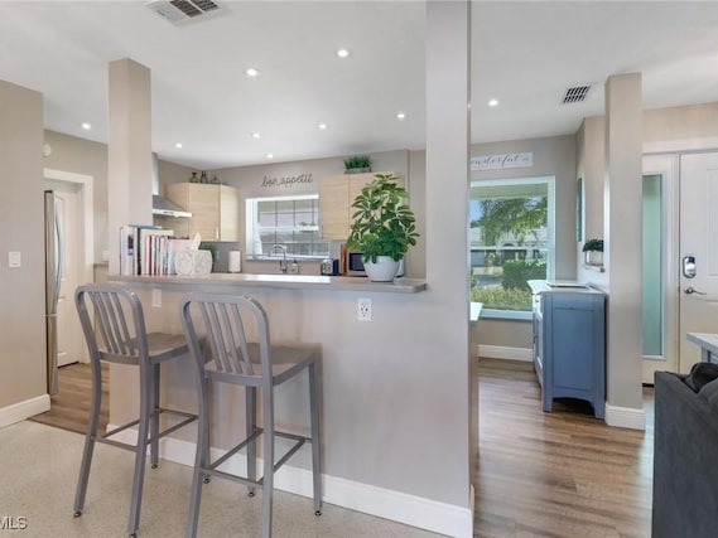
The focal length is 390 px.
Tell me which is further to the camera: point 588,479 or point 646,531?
point 588,479

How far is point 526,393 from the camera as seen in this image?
369cm

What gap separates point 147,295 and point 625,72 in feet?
12.6

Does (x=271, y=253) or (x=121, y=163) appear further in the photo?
(x=271, y=253)

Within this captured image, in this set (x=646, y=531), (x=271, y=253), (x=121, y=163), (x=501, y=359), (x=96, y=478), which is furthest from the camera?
(x=271, y=253)

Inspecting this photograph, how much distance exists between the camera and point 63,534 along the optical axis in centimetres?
177

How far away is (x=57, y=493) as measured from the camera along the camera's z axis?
2075 mm

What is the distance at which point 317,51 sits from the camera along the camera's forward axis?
259cm

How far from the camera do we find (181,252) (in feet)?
8.21

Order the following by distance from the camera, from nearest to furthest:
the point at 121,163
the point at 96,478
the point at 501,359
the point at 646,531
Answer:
the point at 646,531 → the point at 96,478 → the point at 121,163 → the point at 501,359

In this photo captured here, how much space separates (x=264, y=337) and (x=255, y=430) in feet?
2.47

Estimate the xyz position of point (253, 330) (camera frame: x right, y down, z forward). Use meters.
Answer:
(-0.61, 0.36, 2.20)

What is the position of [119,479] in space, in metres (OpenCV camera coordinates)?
(-1.42, 1.25, 2.23)

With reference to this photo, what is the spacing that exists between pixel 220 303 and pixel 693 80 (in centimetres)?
396

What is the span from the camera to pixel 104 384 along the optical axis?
11.9 ft

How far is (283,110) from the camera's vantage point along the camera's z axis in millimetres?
3680

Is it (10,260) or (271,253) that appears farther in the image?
(271,253)

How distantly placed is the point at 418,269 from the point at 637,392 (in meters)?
2.76

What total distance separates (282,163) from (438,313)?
4676mm

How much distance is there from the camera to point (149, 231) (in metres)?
2.61

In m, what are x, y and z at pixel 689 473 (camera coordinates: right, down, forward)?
(1.04, 0.64, 1.26)

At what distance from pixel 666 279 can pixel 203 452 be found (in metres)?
4.30

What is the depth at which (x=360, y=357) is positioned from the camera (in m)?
1.99
